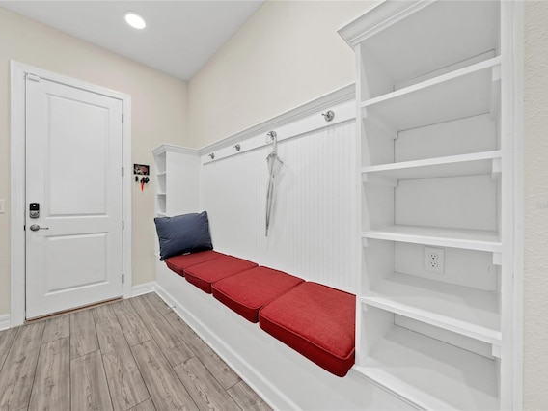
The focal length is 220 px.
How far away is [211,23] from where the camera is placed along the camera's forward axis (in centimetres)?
219

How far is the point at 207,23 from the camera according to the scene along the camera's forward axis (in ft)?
7.17

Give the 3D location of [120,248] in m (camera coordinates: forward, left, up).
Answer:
(2.52, 1.81, -0.50)

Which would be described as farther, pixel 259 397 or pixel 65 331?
pixel 65 331

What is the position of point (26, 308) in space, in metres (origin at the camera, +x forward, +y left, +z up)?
(1.98, 2.34, -0.97)

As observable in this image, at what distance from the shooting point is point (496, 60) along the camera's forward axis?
0.66m

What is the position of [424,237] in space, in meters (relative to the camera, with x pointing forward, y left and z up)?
(0.80, -0.51, -0.11)

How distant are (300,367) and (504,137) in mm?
1183

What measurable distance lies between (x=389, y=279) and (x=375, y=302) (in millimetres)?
288

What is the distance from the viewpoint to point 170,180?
8.36ft

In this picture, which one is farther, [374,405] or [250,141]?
[250,141]

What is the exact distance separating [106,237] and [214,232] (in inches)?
48.6

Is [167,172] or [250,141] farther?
[167,172]

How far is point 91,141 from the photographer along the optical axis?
7.68 ft

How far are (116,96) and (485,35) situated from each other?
3163 millimetres

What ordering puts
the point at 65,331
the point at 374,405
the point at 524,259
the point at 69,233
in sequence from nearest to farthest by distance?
the point at 524,259, the point at 374,405, the point at 65,331, the point at 69,233

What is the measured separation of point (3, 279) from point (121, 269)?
36.1 inches

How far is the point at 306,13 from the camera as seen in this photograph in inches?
64.9

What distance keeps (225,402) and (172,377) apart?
16.0 inches

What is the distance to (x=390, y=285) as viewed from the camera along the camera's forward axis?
41.5 inches

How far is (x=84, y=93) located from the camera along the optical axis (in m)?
2.31

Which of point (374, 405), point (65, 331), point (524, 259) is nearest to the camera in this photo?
point (524, 259)

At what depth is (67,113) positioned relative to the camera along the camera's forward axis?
2205 mm
